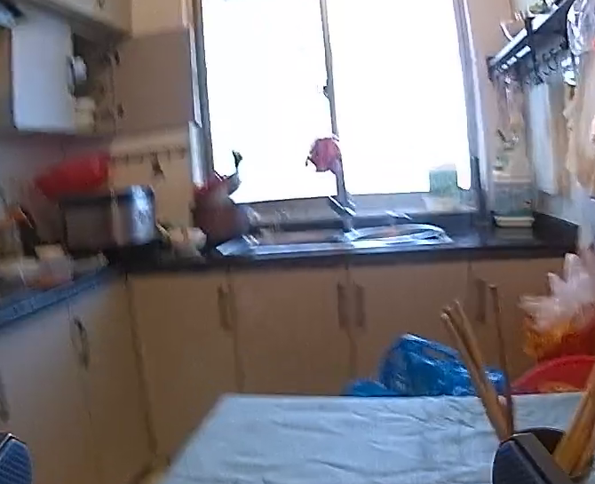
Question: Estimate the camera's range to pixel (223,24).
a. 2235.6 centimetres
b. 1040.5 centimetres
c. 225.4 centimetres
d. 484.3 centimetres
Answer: c

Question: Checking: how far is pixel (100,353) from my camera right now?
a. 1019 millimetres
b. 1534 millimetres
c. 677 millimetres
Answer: b

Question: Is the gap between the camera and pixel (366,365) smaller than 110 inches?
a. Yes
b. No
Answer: a

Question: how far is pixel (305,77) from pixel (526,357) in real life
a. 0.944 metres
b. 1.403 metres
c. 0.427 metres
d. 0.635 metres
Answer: b

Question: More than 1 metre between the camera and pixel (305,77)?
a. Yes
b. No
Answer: a

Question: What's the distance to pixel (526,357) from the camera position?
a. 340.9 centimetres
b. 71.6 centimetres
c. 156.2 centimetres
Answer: c

